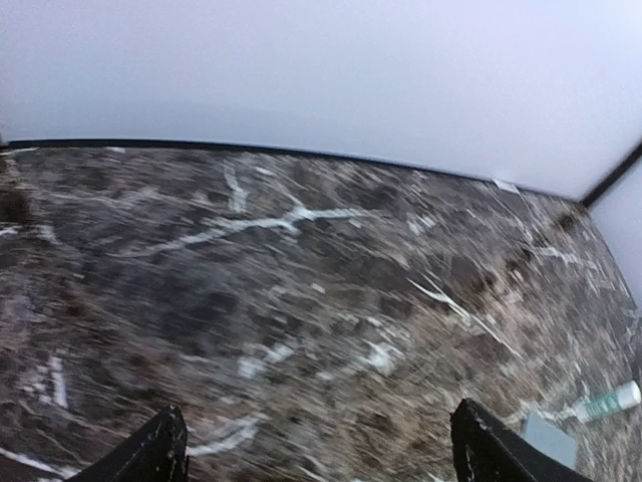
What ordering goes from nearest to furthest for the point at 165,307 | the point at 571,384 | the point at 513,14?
the point at 165,307, the point at 513,14, the point at 571,384

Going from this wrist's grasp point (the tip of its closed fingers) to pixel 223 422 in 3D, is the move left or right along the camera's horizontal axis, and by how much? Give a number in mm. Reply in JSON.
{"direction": "left", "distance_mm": 67}

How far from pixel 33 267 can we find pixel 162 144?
0.639 feet

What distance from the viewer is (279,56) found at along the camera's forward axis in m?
0.322

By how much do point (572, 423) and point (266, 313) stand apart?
399mm

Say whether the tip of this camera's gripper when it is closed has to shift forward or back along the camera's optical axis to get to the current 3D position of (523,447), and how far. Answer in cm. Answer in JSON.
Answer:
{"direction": "back", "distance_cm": 3.2}

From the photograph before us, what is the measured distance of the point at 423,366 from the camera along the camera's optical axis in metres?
0.295

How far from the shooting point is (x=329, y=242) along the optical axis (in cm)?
34.4

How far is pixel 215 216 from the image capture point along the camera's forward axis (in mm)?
318

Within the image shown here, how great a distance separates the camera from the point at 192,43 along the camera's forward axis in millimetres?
287

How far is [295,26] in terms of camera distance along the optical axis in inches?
11.70

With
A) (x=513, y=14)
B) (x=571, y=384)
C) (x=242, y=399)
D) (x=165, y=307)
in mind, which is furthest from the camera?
(x=571, y=384)

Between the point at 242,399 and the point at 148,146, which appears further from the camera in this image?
the point at 148,146

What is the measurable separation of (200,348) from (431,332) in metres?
0.217

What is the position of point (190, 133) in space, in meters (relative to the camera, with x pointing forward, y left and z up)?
(0.376, 0.144, 0.129)

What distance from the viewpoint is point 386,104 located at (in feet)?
1.316

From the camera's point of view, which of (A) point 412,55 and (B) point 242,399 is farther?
(A) point 412,55

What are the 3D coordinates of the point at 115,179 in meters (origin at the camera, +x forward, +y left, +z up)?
(0.305, 0.198, 0.064)

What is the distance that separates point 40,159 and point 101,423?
28.1 centimetres

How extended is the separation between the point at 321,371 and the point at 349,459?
0.250ft

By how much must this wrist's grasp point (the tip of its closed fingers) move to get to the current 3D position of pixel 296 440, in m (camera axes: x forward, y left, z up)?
(0.135, 0.014, -0.093)

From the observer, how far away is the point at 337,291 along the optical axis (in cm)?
31.4

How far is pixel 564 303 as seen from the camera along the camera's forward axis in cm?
42.0

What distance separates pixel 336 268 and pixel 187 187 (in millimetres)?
169

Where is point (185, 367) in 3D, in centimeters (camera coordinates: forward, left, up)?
(23.4, 9.5, -9.3)

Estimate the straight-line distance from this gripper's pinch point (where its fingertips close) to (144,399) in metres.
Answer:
0.180

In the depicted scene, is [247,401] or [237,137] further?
[237,137]
